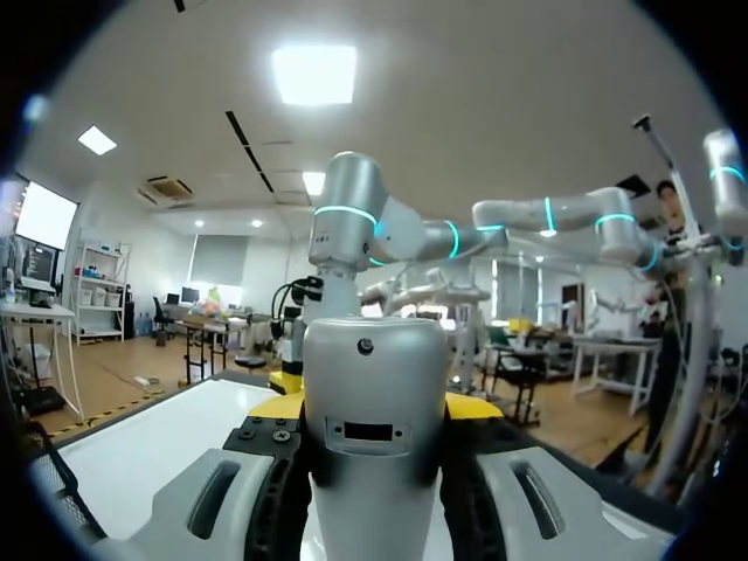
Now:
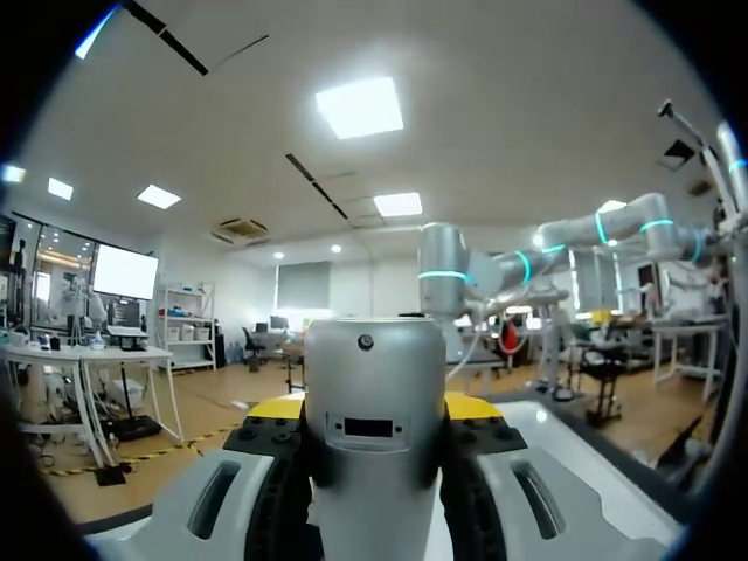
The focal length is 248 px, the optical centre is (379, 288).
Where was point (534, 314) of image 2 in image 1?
[449, 315]
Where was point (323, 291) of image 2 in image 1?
[237, 267]
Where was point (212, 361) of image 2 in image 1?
[120, 331]
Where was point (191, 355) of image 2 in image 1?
[100, 323]
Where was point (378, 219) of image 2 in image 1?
[303, 197]
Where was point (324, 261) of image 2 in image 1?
[243, 235]
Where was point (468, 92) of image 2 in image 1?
[428, 81]
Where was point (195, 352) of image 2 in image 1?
[105, 319]
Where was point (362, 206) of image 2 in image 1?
[290, 180]
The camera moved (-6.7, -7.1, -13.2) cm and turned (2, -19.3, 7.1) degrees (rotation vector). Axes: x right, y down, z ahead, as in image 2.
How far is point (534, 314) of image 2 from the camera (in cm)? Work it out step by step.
In image 1: (449, 315)
Lens distortion: too large to triangulate
Estimated depth: about 483.7 cm
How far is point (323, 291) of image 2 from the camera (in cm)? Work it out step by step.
In image 1: (237, 267)
Lens distortion: too large to triangulate
Estimated depth: about 559.0 cm
